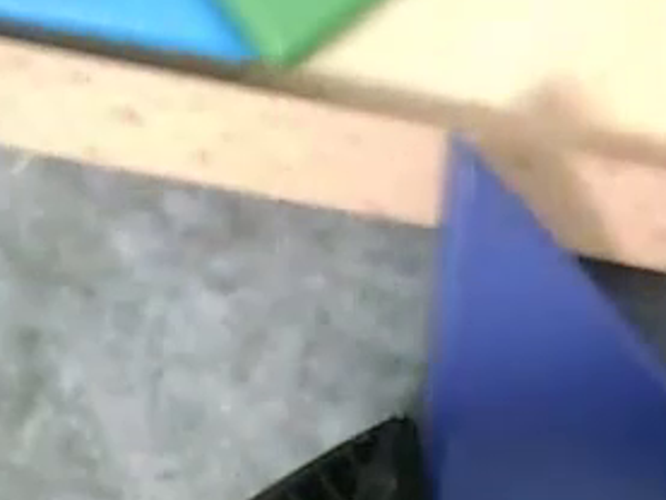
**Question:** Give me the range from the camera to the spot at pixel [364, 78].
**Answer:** 0.119 meters.

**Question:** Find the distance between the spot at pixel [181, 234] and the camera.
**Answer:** 0.121 meters.

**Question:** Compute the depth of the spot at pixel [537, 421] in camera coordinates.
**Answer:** 0.112 meters.

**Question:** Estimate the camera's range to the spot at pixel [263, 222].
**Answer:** 0.119 meters.

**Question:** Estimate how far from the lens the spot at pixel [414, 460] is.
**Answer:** 0.121 meters.

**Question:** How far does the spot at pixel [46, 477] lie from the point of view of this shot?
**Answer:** 0.130 meters.

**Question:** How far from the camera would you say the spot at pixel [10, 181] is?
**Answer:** 0.123 meters.

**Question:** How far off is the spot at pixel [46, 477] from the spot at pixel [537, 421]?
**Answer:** 0.058 meters.

